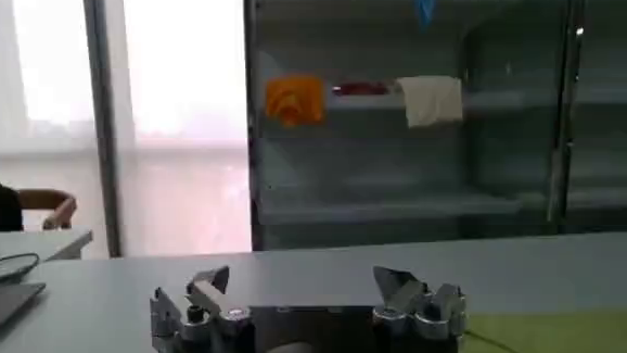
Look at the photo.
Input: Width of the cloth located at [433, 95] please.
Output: Roughly 0.195 metres.
